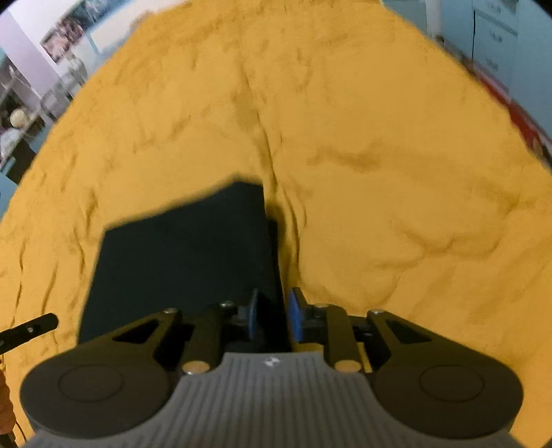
camera to point (92,143) distance pls 568 millimetres
is point (328,297) behind point (63,250) depth-wise No
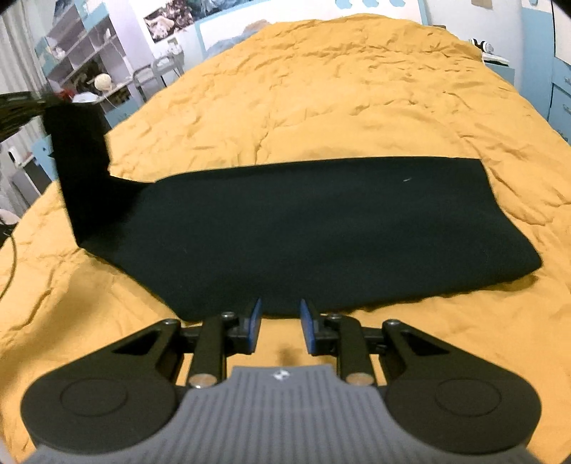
camera to point (376,121) distance pls 399 millimetres
is point (221,163) behind point (223,180) depth-wise Yes
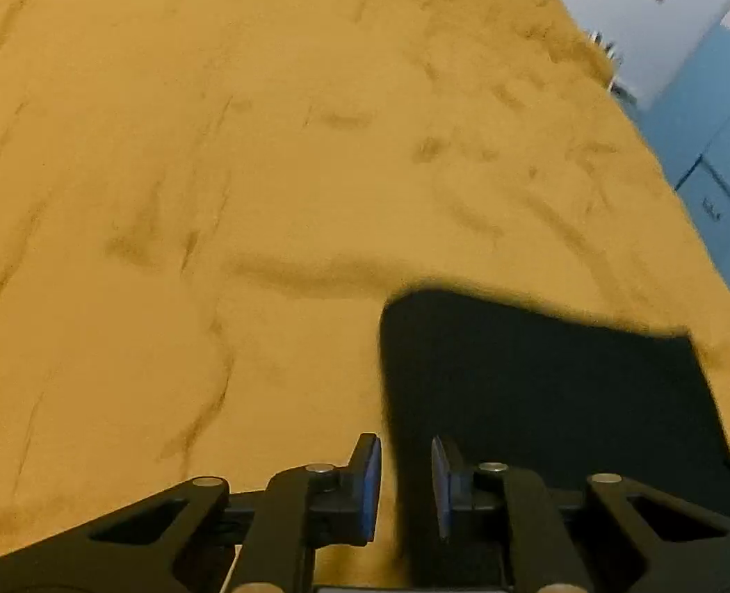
camera to point (36,55) distance pls 332 millimetres
is point (48,290) behind point (35,106) depth-wise No
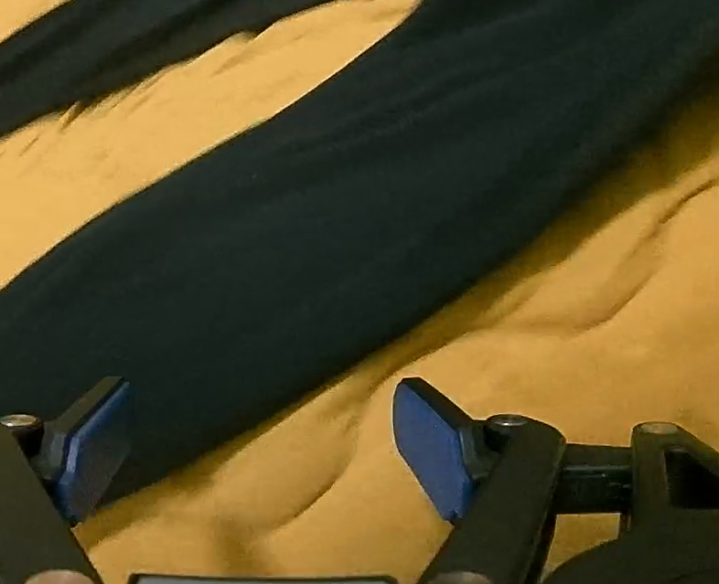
camera to point (695,207) distance pls 196 millimetres
is point (91,58) behind point (580,315) depth-wise Yes
